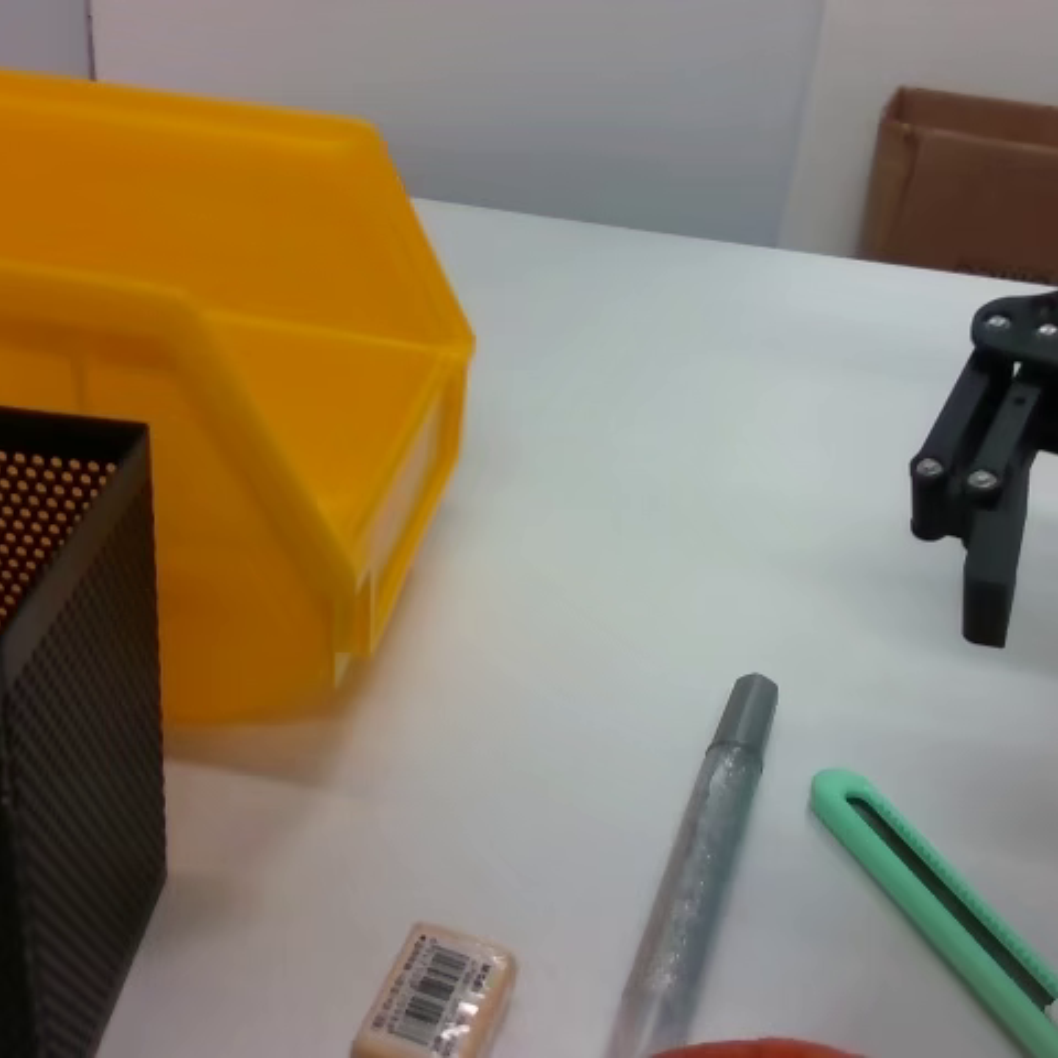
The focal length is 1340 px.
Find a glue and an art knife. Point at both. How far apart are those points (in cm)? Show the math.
Glue: at (695, 880), depth ≈ 28.9 cm
Art knife: at (937, 895), depth ≈ 29.9 cm
Offset in the image plane ≈ 5.5 cm
Depth offset = 29.9 − 28.9 = 1.0 cm
Straight-line distance = √(offset in the image plane² + depth offset²) = √(5.5² + 1.0²) = 5.6 cm
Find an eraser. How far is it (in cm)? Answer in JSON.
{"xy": [437, 992], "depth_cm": 25.7}
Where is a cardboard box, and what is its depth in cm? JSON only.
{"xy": [981, 190], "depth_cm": 231.3}
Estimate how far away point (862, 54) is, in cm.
252.8
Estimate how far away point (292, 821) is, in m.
0.311
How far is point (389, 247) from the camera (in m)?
0.386
